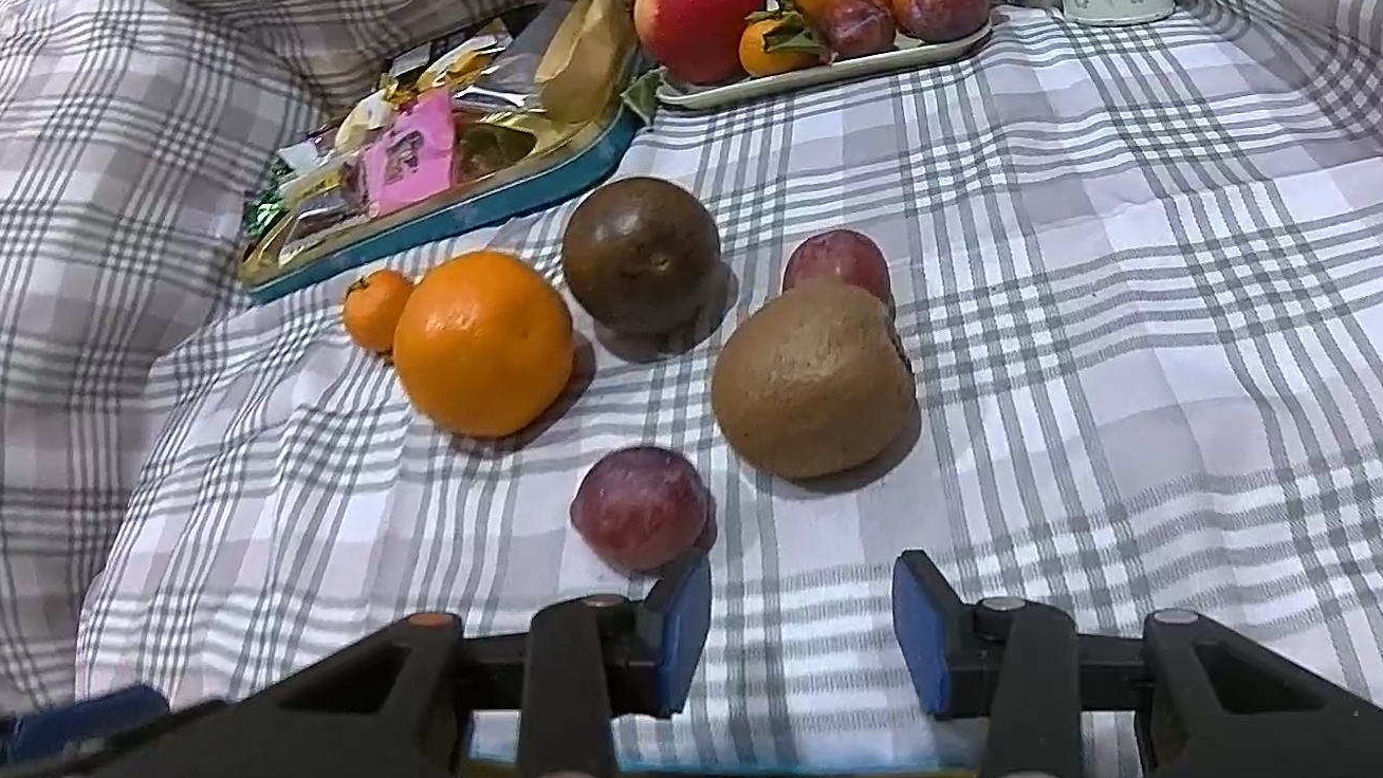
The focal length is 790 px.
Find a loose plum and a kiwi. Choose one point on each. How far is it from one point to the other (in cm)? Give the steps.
Loose plum: at (640, 505), depth ≈ 21.9 cm
Kiwi: at (812, 378), depth ≈ 21.3 cm
Gap in the image plane ≈ 6.0 cm
Depth gap = 21.9 - 21.3 = 0.6 cm
Distance = √(gap in the image plane² + depth gap²) = √(6.0² + 0.6²) = 6.0 cm
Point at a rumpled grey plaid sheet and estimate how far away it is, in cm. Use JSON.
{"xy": [1259, 339], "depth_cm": 22.4}
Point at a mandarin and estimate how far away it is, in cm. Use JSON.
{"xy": [375, 310], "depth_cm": 34.7}
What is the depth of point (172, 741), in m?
0.049
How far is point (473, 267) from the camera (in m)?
0.269
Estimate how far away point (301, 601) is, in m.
0.262
